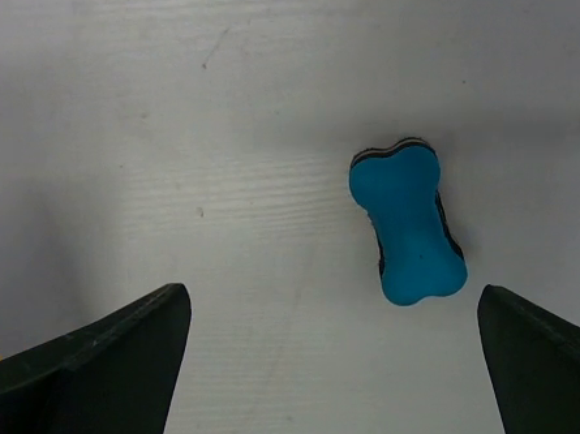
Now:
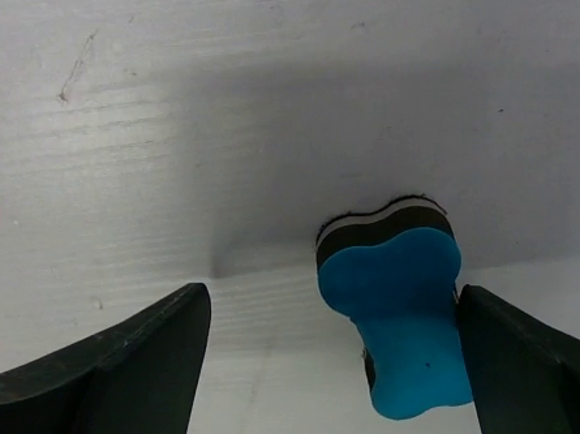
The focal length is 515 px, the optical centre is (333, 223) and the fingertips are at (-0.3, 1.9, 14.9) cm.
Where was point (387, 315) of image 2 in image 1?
[393, 212]
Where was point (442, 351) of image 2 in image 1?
[431, 246]
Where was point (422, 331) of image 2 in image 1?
[417, 227]
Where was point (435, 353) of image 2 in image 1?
[426, 247]
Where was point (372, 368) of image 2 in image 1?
[382, 257]
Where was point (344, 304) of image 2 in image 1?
[365, 199]
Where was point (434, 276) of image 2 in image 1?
[424, 183]
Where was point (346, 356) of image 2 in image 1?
[366, 266]
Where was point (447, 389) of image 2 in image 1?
[436, 280]
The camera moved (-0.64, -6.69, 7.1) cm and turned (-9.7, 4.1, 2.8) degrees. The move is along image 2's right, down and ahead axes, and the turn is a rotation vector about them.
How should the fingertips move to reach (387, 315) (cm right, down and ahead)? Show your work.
Match in image 1: (393, 212)
Lens distortion: small
Corrected for the turn = (393, 212) rotated by (9.7, -4.1, -2.8) degrees = (354, 122)
Disparity in y = 122 - 315 = -193 px
Pixels from centre = 122 - 223 = -101 px
Depth = (focal length × move down - pixels from centre × move ahead) / disparity = (515 × (-6.69) - (-101) × 7.1) / (-193) = (-3445.35 - (-717.1)) / (-193) = -2728.25 / (-193) = 14.1 cm
Right of the camera = (x - centre x) × depth / focal length = (387 - 333) × 14.1 / 515 = 1.5 cm
Down from the camera = (y - centre y) × depth / focal length = (315 - 223) × 14.1 / 515 = 2.5 cm
Offset = (right, down, depth) - fingertips = (1.5, 2.5, 14.1) - (-0.3, 1.9, 14.9) = (1.8, 0.6, -0.8) cm
Between the fingers? yes
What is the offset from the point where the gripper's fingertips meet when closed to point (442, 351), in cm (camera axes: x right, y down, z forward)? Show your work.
Match in image 1: (431, 246)
Lens distortion: small
Corrected for the turn = (431, 246) rotated by (9.7, -4.1, -2.8) degrees = (393, 155)
Disparity in y = 155 - 351 = -196 px
Pixels from centre = 155 - 223 = -68 px
Depth = (focal length × move down - pixels from centre × move ahead) / disparity = (515 × (-6.69) - (-68) × 7.1) / (-196) = (-3445.35 - (-482.8)) / (-196) = -2962.55 / (-196) = 15.1 cm
Right of the camera = (x - centre x) × depth / focal length = (442 - 333) × 15.1 / 515 = 3.2 cm
Down from the camera = (y - centre y) × depth / focal length = (351 - 223) × 15.1 / 515 = 3.8 cm
Offset = (right, down, depth) - fingertips = (3.2, 3.8, 15.1) - (-0.3, 1.9, 14.9) = (3.5, 1.9, 0.2) cm
Between the fingers? maybe
